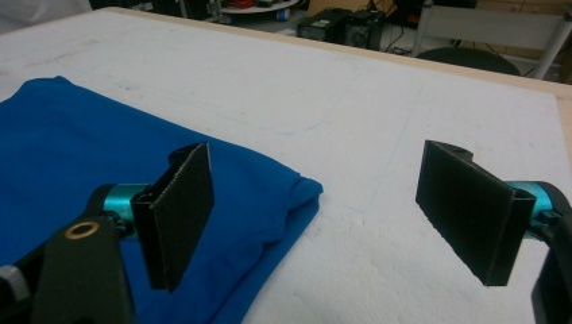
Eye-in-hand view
How far is point column 261, row 207 from point column 145, row 114? In cm, please. Leave out the unit. 18.0
How far away from the viewer does point column 528, row 177 sit? In cm, please. Leave out the unit. 21.1
Estimate how far from the lens point column 261, row 207 is. In cm, please. Leave out the unit. 18.8
How far does the camera sit from point column 313, row 188? In cm, please. Leave out the unit. 19.6
Nearer to camera: point column 261, row 212, or point column 145, row 114? point column 261, row 212
Find the distance between point column 261, row 212 and point column 150, row 299. In cm, please. Leave out the unit. 7.5
What is the distance between the camera and point column 150, row 299? In cm, please. Leave out the unit. 15.0
